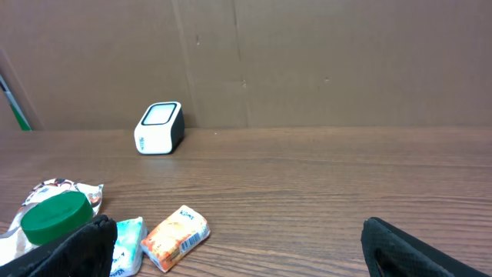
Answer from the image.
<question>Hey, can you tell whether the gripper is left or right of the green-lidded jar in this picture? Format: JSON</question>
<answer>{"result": "right"}</answer>
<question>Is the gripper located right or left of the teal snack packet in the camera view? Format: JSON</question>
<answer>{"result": "right"}</answer>
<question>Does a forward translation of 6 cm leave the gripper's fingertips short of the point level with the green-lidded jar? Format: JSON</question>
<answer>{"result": true}</answer>
